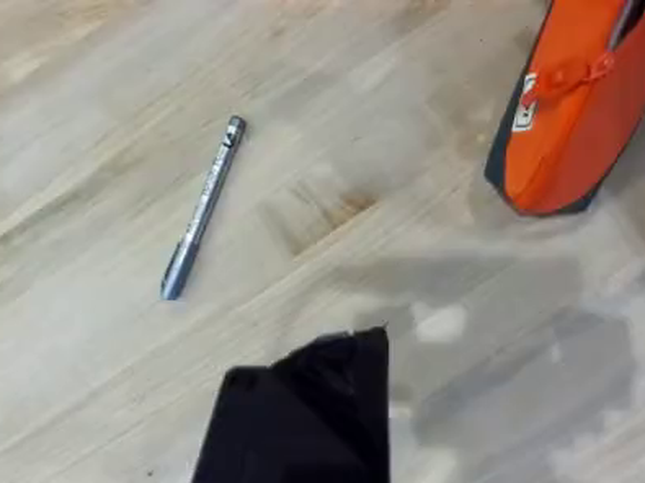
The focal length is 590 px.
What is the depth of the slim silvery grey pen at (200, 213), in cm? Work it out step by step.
True span ~ 14.3 cm
Endpoints: (167, 298), (240, 117)
Apparent span = sqrt((240 - 167)**2 + (298 - 117)**2) = 195 px
Depth = focal length * true span / apparent span = 590 * 14.3 / 195 = 43.3 cm
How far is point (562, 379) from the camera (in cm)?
42.3
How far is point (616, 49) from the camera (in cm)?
32.8
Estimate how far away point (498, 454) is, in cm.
42.4
